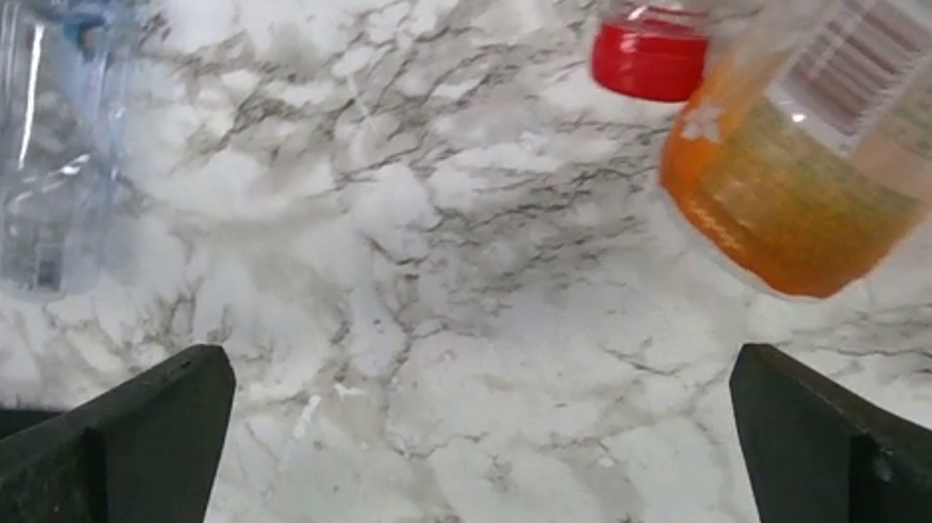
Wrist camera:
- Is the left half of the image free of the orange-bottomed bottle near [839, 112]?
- Yes
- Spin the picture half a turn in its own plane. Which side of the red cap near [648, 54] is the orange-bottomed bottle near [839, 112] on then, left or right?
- Left
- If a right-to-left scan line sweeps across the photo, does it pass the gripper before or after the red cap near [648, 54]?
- After
